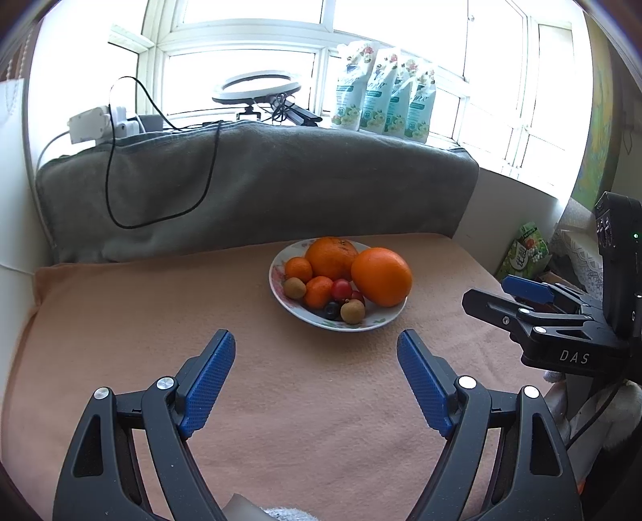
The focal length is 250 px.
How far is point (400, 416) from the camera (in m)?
0.195
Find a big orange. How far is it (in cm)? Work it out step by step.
Pixel: (382, 275)
Edge pixels: (360, 253), (404, 298)
Size in the image = sqrt((404 - 360)^2 + (298 - 253)^2) = 63 px
Actual size ≈ 7.4 cm
Distance from the camera = focal length * actual size / size in the image = 250 * 7.4 / 63 = 29.4 cm
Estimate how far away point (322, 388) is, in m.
0.220
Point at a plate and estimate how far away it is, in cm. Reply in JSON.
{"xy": [377, 315], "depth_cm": 28.0}
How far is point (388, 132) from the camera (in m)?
0.519
